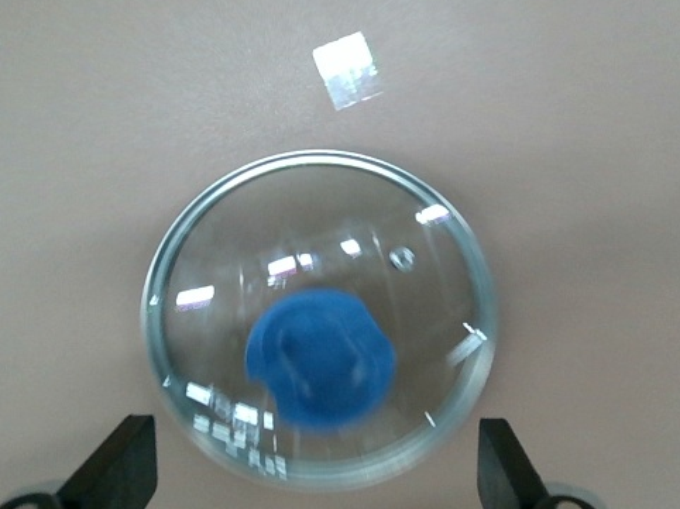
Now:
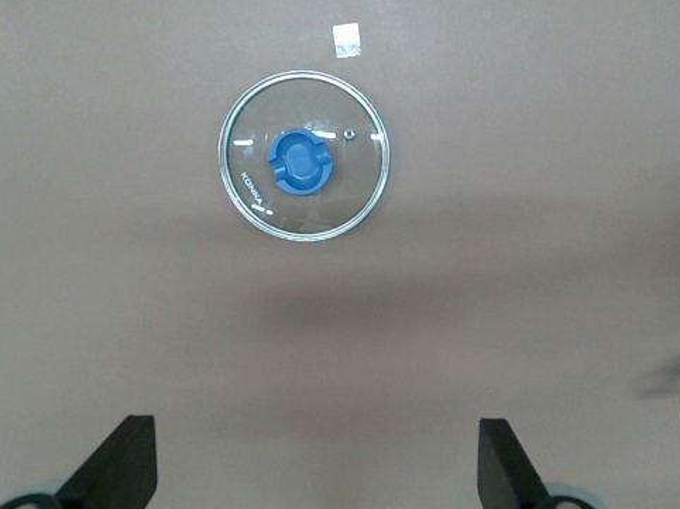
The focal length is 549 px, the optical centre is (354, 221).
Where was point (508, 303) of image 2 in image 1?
out of view
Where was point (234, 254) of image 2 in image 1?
out of view
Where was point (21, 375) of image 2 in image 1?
out of view
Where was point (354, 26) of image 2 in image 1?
[356, 38]
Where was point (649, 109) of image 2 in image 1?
out of view
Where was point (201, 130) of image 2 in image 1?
[104, 320]
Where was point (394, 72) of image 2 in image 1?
[457, 110]
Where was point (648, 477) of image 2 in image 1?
out of view
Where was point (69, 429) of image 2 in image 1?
out of view
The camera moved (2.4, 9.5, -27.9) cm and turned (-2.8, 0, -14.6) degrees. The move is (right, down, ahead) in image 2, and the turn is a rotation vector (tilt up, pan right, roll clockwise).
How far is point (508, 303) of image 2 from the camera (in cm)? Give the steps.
Match in image 1: out of view, so can't triangulate
Estimated depth ≈ 59.0 cm
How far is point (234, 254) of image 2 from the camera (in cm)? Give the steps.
Match in image 1: out of view, so can't triangulate
Estimated depth ≈ 57.8 cm
